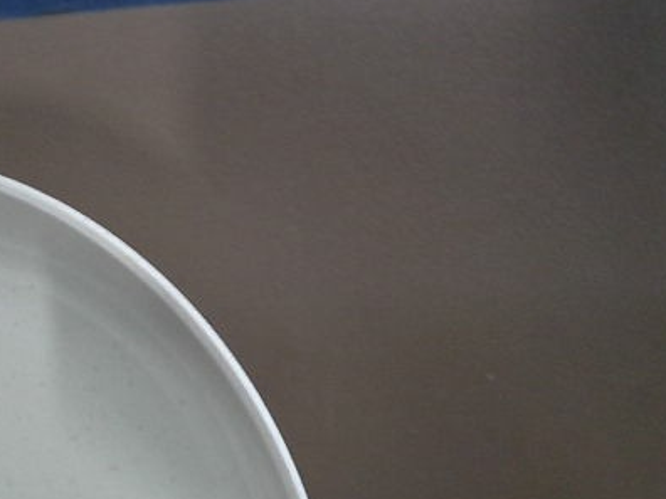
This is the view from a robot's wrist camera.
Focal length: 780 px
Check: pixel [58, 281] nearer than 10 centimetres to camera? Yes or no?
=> No.
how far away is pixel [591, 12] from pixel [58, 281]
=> ~13.9 centimetres.
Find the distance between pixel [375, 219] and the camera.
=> ~19.1 centimetres.
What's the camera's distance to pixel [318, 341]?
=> ~19.4 centimetres.
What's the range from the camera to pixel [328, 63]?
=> ~18.8 centimetres.
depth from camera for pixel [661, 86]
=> ~18.4 centimetres.
